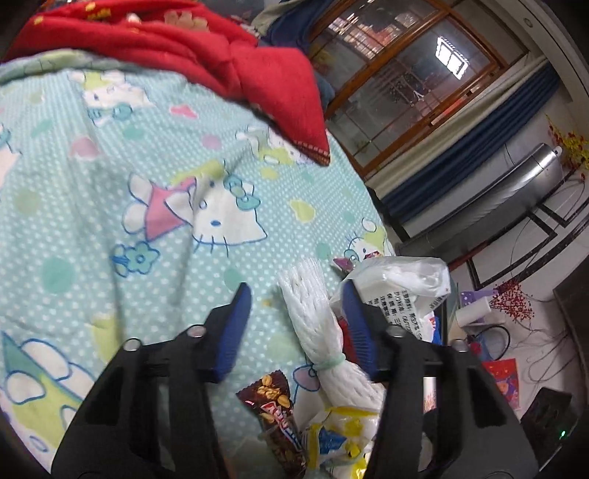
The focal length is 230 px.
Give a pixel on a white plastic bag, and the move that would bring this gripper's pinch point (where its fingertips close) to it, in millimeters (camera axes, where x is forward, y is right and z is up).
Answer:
(401, 284), offset (-14, 61, 7)

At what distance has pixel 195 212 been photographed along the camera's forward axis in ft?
0.46

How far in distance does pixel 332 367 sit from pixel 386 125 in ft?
7.86

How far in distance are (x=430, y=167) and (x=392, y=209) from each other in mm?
532

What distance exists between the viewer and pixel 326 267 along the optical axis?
210 mm

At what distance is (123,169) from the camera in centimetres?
10.7

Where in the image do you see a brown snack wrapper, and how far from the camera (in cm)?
(276, 409), 10.1 cm

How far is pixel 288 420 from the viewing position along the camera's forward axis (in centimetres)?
9.9

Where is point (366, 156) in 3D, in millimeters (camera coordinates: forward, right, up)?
(2203, 761, 823)

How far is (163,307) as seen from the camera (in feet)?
0.31

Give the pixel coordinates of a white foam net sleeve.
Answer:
[313,317]

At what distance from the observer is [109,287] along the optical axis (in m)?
0.08

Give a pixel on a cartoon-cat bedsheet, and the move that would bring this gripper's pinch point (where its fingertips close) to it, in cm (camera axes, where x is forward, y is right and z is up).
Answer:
[110, 177], offset (-3.2, -10.8, 6.9)

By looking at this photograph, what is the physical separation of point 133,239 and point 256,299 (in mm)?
86

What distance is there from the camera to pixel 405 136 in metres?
1.87

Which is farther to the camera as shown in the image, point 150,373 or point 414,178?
point 414,178

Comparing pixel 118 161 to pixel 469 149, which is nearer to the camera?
pixel 118 161

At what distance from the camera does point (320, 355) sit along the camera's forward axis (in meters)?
0.13

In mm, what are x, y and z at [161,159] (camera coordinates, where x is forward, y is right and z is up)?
(142, -99, 56)

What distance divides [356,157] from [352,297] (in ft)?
7.92

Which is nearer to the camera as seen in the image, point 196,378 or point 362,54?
point 196,378

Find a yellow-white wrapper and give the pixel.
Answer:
[339,435]
